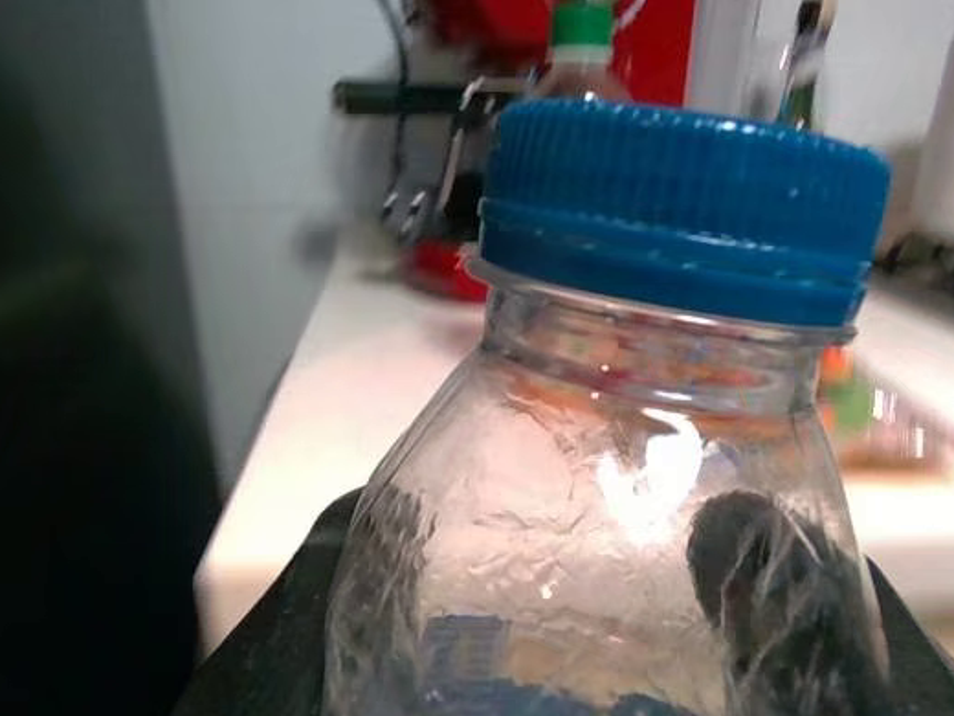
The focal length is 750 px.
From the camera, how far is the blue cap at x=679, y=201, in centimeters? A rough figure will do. 6 centimeters
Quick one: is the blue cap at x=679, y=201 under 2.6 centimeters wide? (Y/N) Y
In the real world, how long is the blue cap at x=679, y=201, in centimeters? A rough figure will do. 3 centimeters
